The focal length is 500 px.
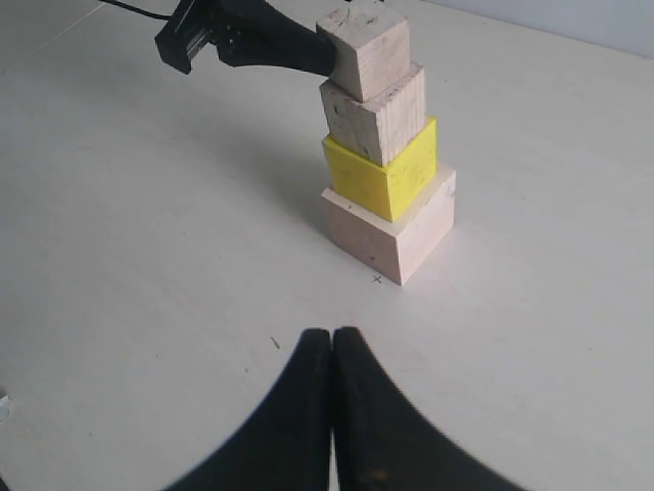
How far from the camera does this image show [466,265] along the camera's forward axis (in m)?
0.456

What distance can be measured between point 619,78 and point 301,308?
0.432 metres

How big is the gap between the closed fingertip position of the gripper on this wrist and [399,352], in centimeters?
31.4

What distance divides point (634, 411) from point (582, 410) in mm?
34

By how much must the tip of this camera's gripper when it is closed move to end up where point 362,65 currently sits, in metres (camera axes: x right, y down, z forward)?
(0.020, -0.125, 0.171)

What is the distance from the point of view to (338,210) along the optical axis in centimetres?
42.2

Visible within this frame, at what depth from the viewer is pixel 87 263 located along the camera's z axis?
0.531 meters

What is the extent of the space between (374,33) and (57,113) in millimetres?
561

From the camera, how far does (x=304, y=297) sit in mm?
464

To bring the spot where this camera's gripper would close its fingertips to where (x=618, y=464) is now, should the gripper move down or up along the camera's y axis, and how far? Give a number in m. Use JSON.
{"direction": "down", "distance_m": 0.131}

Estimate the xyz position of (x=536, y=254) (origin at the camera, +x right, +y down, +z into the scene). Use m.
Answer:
(0.188, 0.027, 0.451)

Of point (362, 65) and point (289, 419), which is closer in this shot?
point (289, 419)

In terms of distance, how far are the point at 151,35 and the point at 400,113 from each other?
568 mm

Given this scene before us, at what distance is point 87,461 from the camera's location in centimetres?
41.2

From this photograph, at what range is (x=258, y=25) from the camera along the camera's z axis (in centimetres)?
32.1

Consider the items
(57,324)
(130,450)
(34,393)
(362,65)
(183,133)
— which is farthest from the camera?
(183,133)

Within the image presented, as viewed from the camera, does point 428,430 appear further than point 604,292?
No

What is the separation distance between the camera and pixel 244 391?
0.423 m

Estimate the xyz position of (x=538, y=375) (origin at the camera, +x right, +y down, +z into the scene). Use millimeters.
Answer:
(163, 117, 391)

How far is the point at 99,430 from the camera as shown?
42.5cm

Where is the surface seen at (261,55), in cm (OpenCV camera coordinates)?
(-4.4, -11.4, 34.2)

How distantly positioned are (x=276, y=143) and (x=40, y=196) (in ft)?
0.941

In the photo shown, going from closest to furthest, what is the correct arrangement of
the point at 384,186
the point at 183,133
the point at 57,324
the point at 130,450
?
1. the point at 384,186
2. the point at 130,450
3. the point at 57,324
4. the point at 183,133

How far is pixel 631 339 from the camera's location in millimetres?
396

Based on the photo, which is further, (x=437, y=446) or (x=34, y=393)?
(x=34, y=393)

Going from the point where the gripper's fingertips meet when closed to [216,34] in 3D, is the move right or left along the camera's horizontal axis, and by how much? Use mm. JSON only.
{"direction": "left", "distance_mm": 77}

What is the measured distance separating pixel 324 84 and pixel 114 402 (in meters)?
0.322
